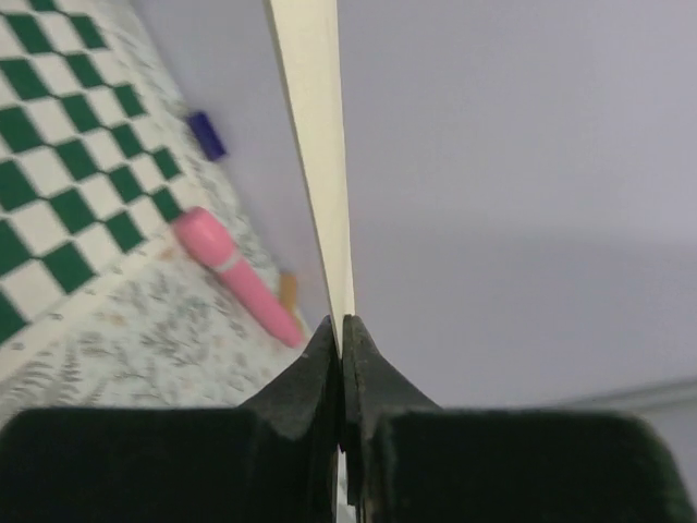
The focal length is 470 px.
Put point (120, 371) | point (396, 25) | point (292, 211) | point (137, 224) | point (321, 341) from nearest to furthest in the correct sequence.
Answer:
1. point (321, 341)
2. point (120, 371)
3. point (137, 224)
4. point (396, 25)
5. point (292, 211)

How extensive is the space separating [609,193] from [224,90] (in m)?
0.477

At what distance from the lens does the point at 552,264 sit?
0.594 metres

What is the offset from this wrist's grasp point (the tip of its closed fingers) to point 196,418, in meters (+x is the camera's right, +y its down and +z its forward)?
(-0.009, -0.009, -0.116)

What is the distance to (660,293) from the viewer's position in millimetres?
581

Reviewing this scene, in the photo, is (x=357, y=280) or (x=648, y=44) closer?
(x=648, y=44)

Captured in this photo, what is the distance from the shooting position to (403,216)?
2.001 ft

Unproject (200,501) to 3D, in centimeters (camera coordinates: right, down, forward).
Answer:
(-0.9, 1.5, 2.9)

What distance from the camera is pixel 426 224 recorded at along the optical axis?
0.609 m

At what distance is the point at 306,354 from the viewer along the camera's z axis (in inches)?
4.21

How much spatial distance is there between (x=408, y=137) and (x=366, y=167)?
64 mm

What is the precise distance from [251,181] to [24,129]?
29.0 cm

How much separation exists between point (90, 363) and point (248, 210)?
330mm

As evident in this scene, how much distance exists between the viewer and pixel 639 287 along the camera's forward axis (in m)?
0.582

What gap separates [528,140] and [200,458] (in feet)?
1.862

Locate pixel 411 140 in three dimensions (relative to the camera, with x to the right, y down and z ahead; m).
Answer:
(0.075, -0.145, 0.565)

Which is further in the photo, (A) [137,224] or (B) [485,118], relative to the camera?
(B) [485,118]

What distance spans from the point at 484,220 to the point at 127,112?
1.400ft

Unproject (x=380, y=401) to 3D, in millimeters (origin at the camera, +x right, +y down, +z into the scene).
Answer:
(5, 24, 80)

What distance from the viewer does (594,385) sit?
661mm

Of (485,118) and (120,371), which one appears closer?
(120,371)

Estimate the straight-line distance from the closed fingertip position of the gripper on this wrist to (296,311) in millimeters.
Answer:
540

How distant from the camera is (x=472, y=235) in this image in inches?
23.66

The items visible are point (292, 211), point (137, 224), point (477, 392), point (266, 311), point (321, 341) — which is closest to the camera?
point (321, 341)

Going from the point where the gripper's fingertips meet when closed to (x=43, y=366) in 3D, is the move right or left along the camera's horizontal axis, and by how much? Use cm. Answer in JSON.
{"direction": "left", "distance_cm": 22.0}

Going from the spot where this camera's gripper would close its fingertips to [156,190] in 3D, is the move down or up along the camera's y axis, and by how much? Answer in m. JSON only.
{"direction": "up", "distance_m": 0.096}

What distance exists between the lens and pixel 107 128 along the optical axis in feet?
1.516
